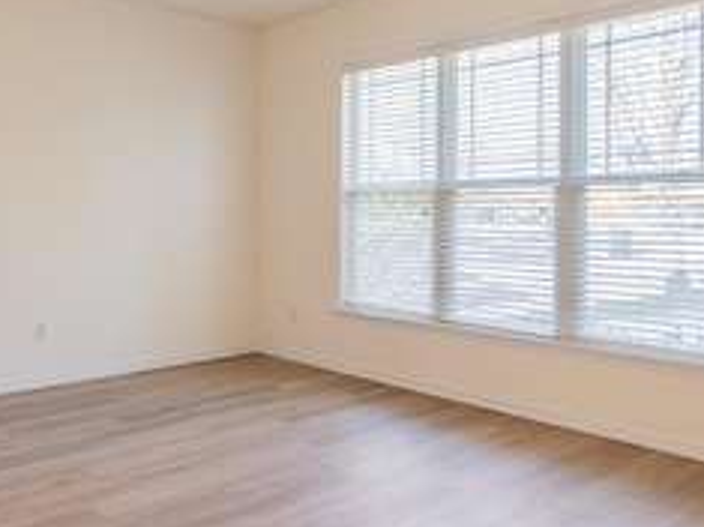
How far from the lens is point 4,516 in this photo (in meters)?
2.57

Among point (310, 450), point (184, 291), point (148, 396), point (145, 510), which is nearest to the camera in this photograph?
point (145, 510)

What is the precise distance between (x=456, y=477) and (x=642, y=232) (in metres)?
1.58

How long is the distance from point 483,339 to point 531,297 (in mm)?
408

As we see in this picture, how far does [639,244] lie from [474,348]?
1142 mm

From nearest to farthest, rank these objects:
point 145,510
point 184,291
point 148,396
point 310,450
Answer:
1. point 145,510
2. point 310,450
3. point 148,396
4. point 184,291

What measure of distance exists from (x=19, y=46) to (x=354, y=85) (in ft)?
7.64

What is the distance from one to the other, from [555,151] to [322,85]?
188 cm

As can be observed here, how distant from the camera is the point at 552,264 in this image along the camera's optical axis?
13.7ft

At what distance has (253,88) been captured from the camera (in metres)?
5.65

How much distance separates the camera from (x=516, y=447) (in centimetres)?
376

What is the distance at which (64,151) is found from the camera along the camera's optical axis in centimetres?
444

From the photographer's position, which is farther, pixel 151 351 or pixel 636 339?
pixel 151 351

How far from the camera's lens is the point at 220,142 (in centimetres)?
545

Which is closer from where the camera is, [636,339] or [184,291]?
[636,339]

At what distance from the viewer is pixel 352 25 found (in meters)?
5.02

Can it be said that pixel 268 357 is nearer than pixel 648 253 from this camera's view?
No

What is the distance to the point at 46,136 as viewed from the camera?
4.33 meters

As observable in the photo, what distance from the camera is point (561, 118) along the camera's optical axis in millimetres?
4093

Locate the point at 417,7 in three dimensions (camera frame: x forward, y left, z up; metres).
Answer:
(4.64, -0.37, 1.68)

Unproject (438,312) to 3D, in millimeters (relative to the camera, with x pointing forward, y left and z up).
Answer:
(4728, -488, -291)

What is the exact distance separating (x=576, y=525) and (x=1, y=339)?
3.32 m

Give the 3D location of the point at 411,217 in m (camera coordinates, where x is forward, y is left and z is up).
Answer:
(4.85, -0.34, 0.33)
